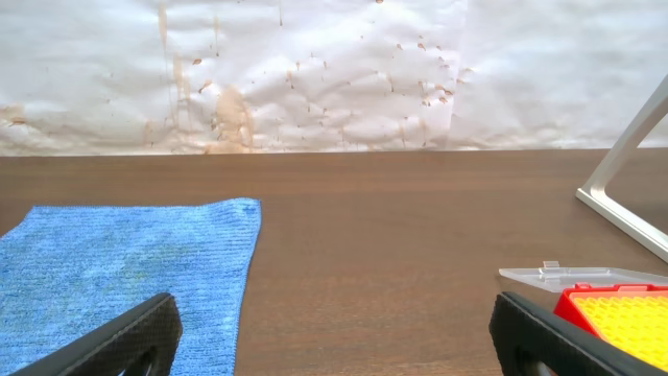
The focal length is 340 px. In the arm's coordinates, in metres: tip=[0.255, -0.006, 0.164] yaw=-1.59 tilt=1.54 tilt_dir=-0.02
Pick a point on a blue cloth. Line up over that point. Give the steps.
Blue cloth: pixel (91, 257)
Going straight down, the gripper lands: below the image
Error right in the image ≈ -0.266 m
Error up in the image ≈ 0.198 m
Image right, in the arm's axes = (cos(yaw), sin(yaw)) = (cos(-1.59), sin(-1.59)) = (-0.019, -1.000)
Image up, in the arm's axes = (-sin(yaw), cos(yaw)) = (1.000, -0.019)
Move = error right × image right + error up × image up = -0.266 × (-0.019, -1.000) + 0.198 × (1.000, -0.019) = (0.203, 0.262) m
Goal = tip + move = (0.255, -0.006) + (0.203, 0.262) = (0.458, 0.256) m
Distance to move = √(0.203² + 0.262²) = 0.331 m
Lined up to begin with (within 0.02 m)? 0.331 ≥ 0.02, so no
